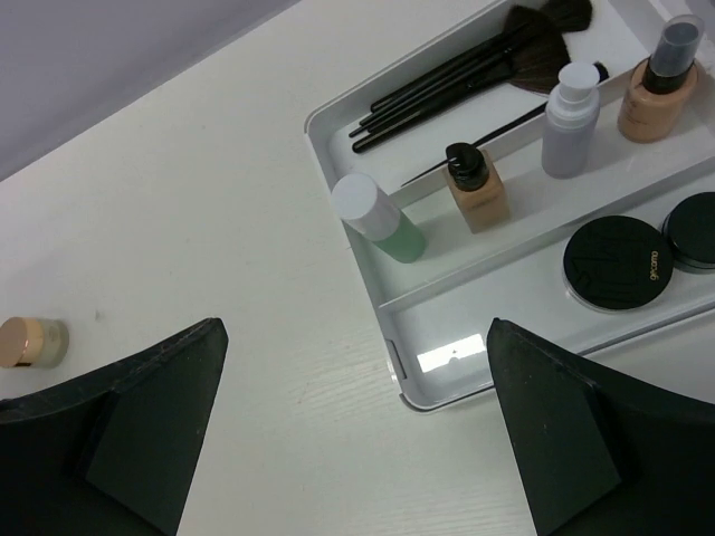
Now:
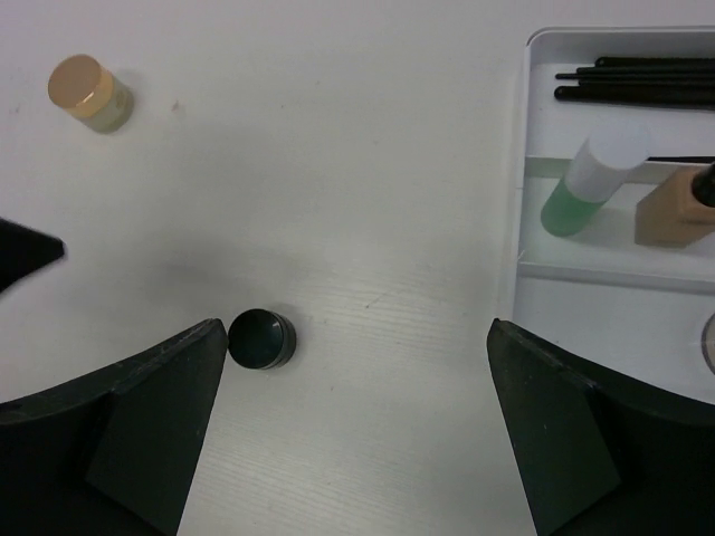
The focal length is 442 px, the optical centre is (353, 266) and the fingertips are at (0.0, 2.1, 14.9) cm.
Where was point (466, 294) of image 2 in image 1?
[368, 349]
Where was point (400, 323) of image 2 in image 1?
[330, 402]
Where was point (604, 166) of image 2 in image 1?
[355, 219]
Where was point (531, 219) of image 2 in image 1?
[385, 261]
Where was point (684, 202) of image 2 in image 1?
[457, 196]
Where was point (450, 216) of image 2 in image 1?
[326, 291]
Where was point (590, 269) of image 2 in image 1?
[443, 278]
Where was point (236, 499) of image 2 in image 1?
out of view
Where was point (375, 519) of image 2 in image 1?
out of view
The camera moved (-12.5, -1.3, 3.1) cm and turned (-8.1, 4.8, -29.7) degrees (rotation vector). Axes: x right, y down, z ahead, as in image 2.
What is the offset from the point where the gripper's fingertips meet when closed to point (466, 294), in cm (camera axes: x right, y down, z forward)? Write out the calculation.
In image 1: (368, 349)
Lens distortion: small
Without the rotation = (368, 349) rotated by (8.1, -4.8, 29.7) degrees = (306, 276)
Shift in x = 306 - 466 = -160 px
Pixels from centre = 306 - 353 = -47 px
Depth = (focal length × move right - pixels from centre × move ahead) / shift = (442 × (-12.5) - (-47) × 3.1) / (-160) = (-5525 - (-145.7)) / (-160) = -5379.3 / (-160) = 33.6 cm
Right of the camera = (x - centre x) × depth / focal length = (466 - 353) × 33.6 / 442 = 8.6 cm
Down from the camera = (y - centre y) × depth / focal length = (294 - 266) × 33.6 / 442 = 2.1 cm
From the fingertips = (right, down, depth) - fingertips = (8.6, 2.1, 33.6) - (0.0, 2.1, 14.9) = (8.6, 0.0, 18.7) cm
If I closed now, would that point be between the fingertips? no
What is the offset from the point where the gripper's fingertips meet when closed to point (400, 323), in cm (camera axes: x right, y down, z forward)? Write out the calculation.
In image 1: (330, 402)
Lens distortion: small
Without the rotation = (330, 402) rotated by (8.1, -4.8, 29.7) degrees = (247, 302)
Shift in x = 247 - 400 = -153 px
Pixels from centre = 247 - 353 = -106 px
Depth = (focal length × move right - pixels from centre × move ahead) / shift = (442 × (-12.5) - (-106) × 3.1) / (-153) = (-5525 - (-328.6)) / (-153) = -5196.4 / (-153) = 34.0 cm
Right of the camera = (x - centre x) × depth / focal length = (400 - 353) × 34.0 / 442 = 3.6 cm
Down from the camera = (y - centre y) × depth / focal length = (323 - 266) × 34.0 / 442 = 4.4 cm
From the fingertips = (right, down, depth) - fingertips = (3.6, 4.4, 34.0) - (0.0, 2.1, 14.9) = (3.6, 2.3, 19.1) cm
If I closed now, would that point be between the fingertips? no
